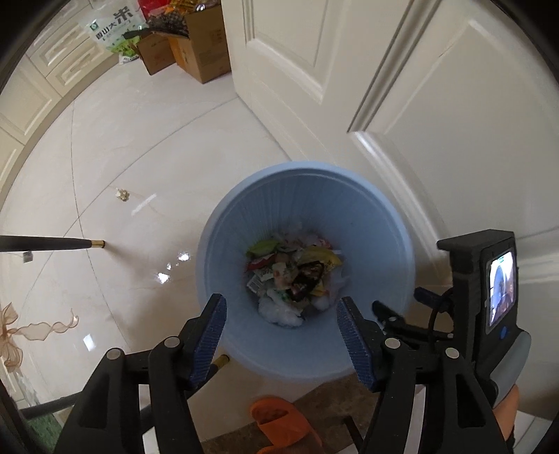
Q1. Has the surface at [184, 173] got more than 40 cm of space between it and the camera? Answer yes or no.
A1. Yes

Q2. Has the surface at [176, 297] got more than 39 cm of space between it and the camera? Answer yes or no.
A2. Yes

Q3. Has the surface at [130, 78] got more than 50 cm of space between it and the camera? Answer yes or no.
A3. Yes

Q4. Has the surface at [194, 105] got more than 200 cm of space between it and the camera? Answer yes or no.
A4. No

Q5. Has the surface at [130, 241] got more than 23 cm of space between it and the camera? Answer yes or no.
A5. Yes

